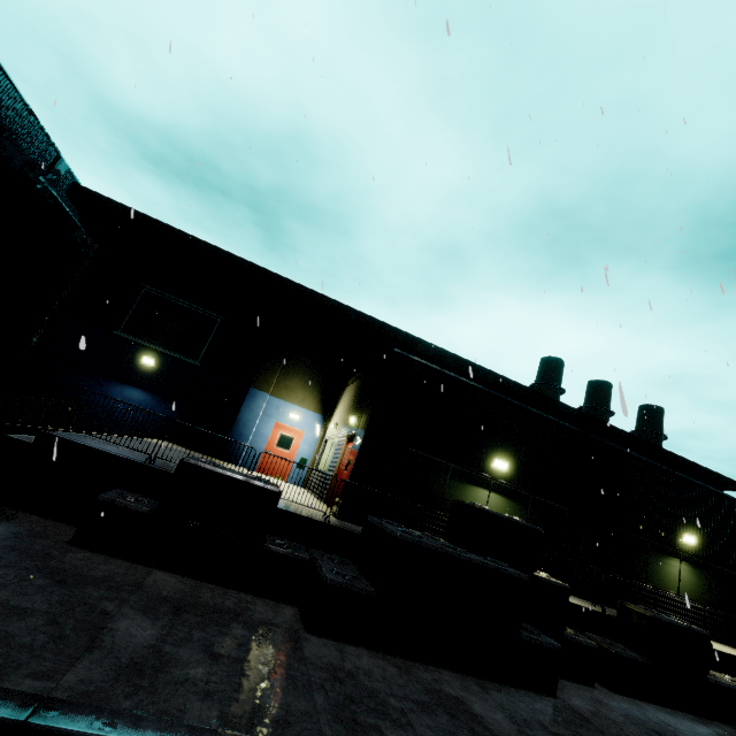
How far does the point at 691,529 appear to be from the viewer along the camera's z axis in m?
13.3

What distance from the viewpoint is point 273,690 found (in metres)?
4.15

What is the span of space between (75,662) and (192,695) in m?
1.15

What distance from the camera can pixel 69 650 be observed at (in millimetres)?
3664

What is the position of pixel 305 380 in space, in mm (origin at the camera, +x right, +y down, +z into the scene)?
(-3151, 607, 18500)

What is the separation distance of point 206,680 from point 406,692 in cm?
281

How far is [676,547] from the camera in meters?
13.0

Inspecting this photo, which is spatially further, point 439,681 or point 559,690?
point 559,690

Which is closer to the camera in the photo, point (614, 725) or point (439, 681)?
point (439, 681)

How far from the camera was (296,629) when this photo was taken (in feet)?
19.2

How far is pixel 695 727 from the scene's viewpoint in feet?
25.8

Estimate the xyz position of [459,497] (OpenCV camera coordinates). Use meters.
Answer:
(2.78, 3.93, 11.18)

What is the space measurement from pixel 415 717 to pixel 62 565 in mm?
5269

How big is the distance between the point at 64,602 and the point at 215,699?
90.9 inches

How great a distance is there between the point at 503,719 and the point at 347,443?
28.6 feet

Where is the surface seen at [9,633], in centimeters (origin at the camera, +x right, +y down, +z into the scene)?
(-352, 260, 361)

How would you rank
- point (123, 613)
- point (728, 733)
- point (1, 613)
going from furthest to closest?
point (728, 733) > point (123, 613) > point (1, 613)

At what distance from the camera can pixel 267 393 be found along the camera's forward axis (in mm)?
17625

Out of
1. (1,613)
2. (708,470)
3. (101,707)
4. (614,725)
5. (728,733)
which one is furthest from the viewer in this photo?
(708,470)

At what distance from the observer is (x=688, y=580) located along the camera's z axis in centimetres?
1300

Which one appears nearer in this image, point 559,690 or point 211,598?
point 211,598

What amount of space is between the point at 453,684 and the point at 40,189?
813cm

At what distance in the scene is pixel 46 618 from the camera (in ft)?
13.2
